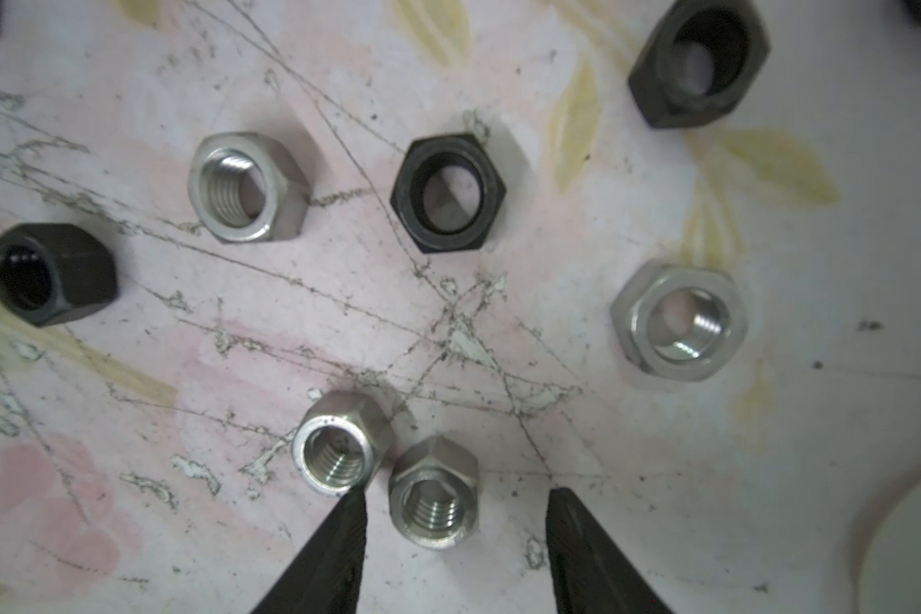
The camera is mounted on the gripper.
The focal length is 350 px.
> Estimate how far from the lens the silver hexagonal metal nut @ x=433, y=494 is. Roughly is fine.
10 cm
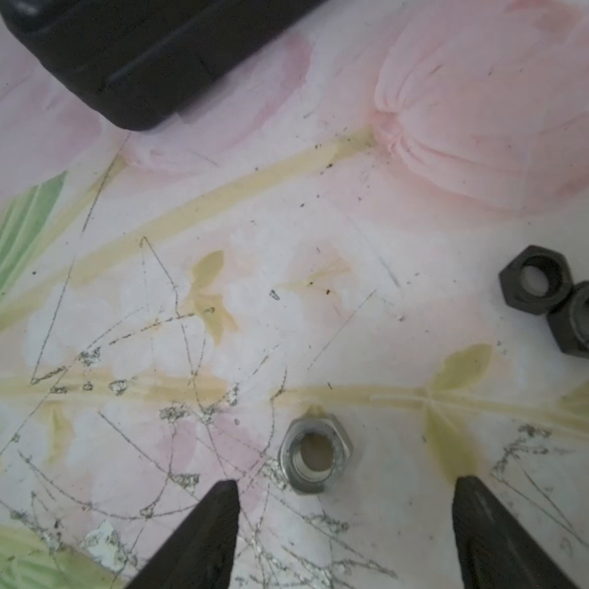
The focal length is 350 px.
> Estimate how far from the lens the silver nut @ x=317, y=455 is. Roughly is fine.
13 cm
